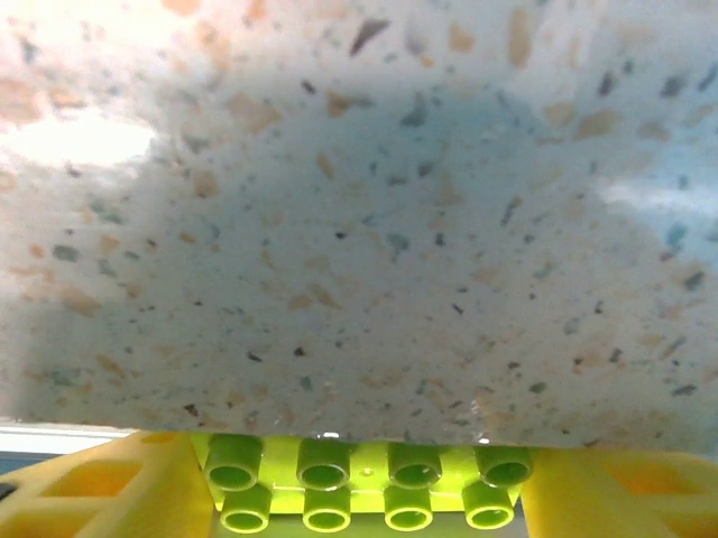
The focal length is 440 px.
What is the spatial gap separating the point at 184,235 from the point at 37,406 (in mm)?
37

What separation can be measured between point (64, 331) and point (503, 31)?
5.5 centimetres

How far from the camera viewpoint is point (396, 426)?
2.43 inches

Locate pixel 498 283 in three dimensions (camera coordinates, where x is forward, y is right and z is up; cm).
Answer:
(4.7, 1.5, -0.1)

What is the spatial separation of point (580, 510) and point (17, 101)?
81 mm

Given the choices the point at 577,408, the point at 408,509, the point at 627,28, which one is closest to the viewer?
the point at 627,28

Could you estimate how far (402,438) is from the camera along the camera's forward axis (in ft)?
0.21

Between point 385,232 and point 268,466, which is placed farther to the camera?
point 268,466

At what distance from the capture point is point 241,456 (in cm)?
7.5

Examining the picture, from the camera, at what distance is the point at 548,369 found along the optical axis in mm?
56

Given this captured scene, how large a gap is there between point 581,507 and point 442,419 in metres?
0.02

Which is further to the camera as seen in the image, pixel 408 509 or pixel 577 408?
pixel 408 509

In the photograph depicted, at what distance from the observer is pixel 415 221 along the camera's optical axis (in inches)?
1.69

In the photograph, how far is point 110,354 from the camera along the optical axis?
53 millimetres

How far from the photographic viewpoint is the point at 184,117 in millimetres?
37

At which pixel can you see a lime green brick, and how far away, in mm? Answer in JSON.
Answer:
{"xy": [359, 482], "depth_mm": 87}

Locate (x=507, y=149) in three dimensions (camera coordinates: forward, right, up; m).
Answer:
(0.039, 0.013, 0.011)

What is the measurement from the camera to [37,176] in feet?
0.13
